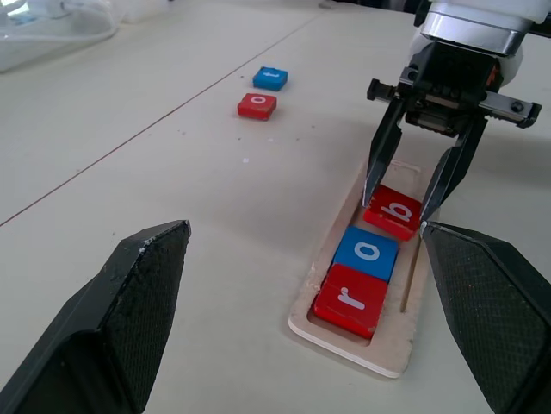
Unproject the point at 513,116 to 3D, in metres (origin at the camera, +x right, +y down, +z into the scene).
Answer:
(0.130, -0.050, 0.184)

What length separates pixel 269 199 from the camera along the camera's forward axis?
22.5 centimetres

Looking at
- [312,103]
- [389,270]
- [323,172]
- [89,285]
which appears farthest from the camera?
[312,103]

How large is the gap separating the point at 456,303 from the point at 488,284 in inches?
0.56

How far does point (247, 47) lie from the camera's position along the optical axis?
42.6 cm

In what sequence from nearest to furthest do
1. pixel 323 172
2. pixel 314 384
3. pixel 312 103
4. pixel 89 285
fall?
pixel 89 285
pixel 314 384
pixel 323 172
pixel 312 103

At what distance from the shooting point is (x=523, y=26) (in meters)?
0.15

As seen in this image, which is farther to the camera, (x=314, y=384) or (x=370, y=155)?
(x=370, y=155)

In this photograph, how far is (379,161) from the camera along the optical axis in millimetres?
207

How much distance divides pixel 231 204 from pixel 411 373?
0.444 feet

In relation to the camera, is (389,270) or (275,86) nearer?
(389,270)

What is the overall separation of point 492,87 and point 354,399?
0.589 feet

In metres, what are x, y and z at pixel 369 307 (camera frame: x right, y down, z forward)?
(0.046, 0.047, 0.163)

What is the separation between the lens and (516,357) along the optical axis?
63 millimetres

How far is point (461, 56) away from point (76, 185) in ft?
0.81

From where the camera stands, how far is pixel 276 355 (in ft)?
0.50

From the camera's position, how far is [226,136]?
10.95 inches

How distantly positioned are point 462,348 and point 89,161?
0.827ft

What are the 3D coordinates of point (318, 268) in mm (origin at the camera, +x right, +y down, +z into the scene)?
(24, 32, 184)

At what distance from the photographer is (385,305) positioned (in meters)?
0.17

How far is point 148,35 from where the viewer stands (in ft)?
1.46

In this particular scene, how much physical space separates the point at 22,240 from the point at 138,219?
0.206 feet

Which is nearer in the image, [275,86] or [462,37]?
[462,37]
